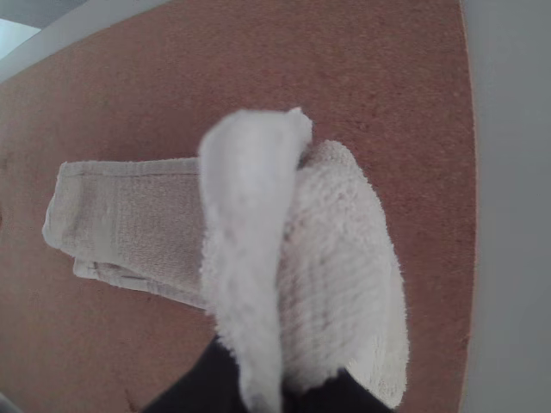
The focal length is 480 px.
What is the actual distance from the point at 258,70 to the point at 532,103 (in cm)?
17.4

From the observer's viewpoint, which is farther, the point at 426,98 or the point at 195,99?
the point at 195,99

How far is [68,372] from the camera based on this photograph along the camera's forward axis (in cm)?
40.9

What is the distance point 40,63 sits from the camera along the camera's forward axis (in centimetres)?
45.3

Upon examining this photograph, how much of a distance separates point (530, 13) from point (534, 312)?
17.5 centimetres

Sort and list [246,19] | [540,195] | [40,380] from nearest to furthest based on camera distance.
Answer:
[540,195]
[246,19]
[40,380]

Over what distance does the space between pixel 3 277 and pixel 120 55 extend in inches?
12.64

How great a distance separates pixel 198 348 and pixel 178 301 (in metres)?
0.04

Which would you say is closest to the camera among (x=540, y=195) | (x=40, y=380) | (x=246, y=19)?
(x=540, y=195)

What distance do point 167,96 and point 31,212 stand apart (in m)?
0.23

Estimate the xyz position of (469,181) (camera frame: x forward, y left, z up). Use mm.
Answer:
(235, -100, 19)

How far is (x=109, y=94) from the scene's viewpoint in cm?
37.3

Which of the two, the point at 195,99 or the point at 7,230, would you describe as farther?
the point at 7,230

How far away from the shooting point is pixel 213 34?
31.6 centimetres

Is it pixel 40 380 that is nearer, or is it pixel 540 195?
pixel 540 195

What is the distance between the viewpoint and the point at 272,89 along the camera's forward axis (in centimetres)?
28.9

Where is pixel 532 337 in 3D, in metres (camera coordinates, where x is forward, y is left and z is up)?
(0.211, -0.134, -0.064)

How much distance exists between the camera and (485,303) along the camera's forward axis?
227mm

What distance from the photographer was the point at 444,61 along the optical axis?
238mm

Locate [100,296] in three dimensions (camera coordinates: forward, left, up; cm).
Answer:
(37.5, 15.5, -6.8)

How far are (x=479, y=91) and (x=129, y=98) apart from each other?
26.5 cm

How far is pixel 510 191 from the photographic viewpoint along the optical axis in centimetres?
22.7

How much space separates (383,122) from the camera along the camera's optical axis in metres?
0.26
